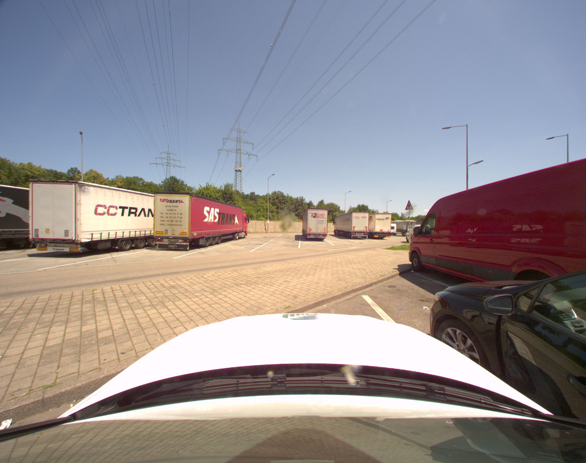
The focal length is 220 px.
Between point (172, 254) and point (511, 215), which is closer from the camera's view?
point (511, 215)

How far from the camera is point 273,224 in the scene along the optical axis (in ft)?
165

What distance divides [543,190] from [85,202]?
1750 cm

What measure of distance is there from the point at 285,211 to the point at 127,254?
4462cm

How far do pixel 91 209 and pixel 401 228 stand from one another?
159 ft

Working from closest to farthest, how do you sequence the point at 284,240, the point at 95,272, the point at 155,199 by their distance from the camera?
the point at 95,272 → the point at 155,199 → the point at 284,240

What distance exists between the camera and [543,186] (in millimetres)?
3603

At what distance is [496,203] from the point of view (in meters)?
4.51

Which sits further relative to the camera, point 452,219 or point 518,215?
point 452,219

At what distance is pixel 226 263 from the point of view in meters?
10.1

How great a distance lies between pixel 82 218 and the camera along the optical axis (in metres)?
11.7

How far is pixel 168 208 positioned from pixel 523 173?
17.0 metres

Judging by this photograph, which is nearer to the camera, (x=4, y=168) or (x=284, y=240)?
(x=284, y=240)

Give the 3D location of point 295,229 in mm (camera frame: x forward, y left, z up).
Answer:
(54965, 377, 273)

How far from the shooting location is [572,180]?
10.5 ft

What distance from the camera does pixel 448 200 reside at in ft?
20.7

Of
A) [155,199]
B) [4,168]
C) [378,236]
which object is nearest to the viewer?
[155,199]

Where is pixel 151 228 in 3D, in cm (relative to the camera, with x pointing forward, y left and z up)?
(1686, 1123, 10)

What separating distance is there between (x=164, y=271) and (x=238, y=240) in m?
18.3

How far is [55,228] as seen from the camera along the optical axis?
1145 centimetres

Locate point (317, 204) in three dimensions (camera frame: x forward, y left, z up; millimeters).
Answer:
(71799, -6650, 8378)

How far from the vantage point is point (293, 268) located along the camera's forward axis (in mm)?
7886

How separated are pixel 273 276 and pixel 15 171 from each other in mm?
115063
